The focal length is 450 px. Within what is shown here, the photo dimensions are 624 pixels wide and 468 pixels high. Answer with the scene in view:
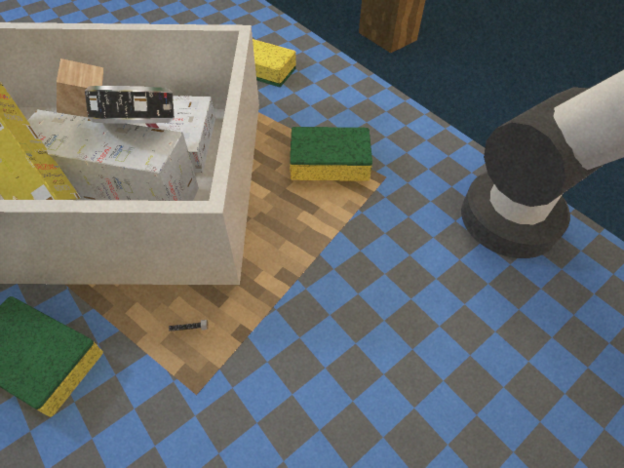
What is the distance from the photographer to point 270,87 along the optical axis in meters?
0.677

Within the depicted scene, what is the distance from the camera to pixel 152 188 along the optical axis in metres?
0.463

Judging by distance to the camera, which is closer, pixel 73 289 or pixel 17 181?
pixel 17 181

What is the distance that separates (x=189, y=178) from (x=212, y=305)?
0.504 feet

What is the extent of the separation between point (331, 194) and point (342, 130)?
8.7 centimetres

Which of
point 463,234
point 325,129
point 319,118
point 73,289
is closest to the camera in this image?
point 73,289

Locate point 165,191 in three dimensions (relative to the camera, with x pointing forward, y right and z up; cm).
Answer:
(46.3, -15.2, 4.4)

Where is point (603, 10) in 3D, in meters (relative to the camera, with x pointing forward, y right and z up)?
(2.241, 1.459, 1.122)

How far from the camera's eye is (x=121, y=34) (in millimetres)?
550

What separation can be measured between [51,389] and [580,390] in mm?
469

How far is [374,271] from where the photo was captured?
1.591 ft

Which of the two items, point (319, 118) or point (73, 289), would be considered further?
point (319, 118)

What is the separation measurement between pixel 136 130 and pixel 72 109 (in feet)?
0.428

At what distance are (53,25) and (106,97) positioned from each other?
211 millimetres

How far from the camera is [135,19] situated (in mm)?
790

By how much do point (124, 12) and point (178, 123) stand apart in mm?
391

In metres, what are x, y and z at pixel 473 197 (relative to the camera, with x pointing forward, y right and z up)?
(0.503, 0.182, 0.041)

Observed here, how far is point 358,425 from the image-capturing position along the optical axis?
15.39 inches

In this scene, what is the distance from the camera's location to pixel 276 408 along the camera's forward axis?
1.308ft

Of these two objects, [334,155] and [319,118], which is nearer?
[334,155]

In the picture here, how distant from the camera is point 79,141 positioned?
0.465 m

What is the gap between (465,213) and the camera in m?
0.514

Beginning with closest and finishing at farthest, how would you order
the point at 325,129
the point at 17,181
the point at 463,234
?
the point at 17,181
the point at 463,234
the point at 325,129
